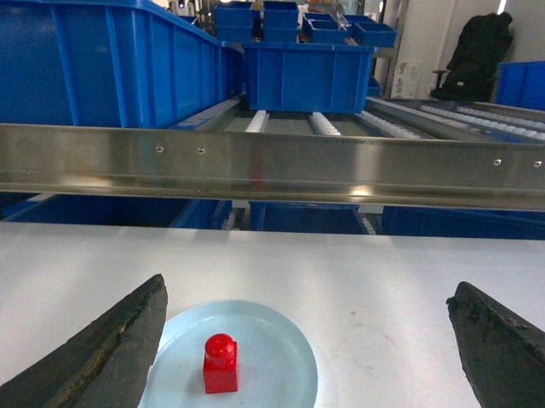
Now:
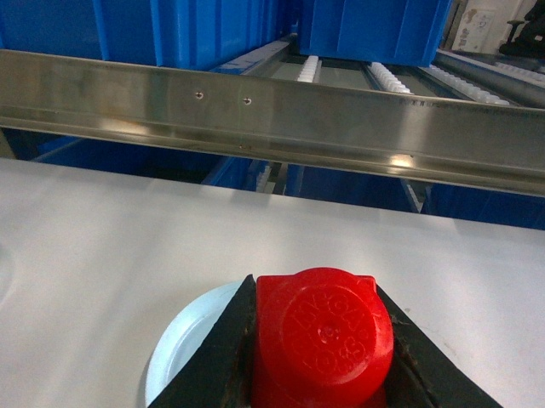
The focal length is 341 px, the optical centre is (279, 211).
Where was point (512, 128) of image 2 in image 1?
[415, 156]
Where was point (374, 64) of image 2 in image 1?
[314, 113]
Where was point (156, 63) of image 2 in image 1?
[121, 125]
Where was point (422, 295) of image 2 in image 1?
[365, 300]
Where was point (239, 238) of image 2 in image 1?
[203, 269]
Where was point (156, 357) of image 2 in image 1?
hidden
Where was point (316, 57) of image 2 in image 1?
[264, 111]
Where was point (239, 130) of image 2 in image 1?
[196, 175]
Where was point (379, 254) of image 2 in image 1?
[327, 271]
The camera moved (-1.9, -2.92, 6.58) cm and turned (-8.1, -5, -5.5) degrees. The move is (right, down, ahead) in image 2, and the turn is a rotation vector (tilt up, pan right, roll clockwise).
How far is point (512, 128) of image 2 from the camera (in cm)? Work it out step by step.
Match in image 1: (415, 156)
Lens distortion: small
Without the rotation = (415, 156) rotated by (8.1, 5, 5.5) degrees = (463, 118)
Parallax in x = 463 - 512 = -49 px
Pixels from centre = 463 - 279 = 184 px
Depth = (focal length × move right - pixels from centre × move ahead) / parallax = (341 × (-1.9) - 184 × 6.58) / (-49) = (-647.9 - 1210.72) / (-49) = -1858.62 / (-49) = 37.9 cm
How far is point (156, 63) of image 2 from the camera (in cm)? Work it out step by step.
Match in image 1: (121, 125)
Lens distortion: small
Without the rotation = (121, 125) rotated by (8.1, 5, 5.5) degrees = (160, 62)
Parallax in x = 160 - 156 = 4 px, too small to triangulate
Estimated depth ≈ 38.1 cm
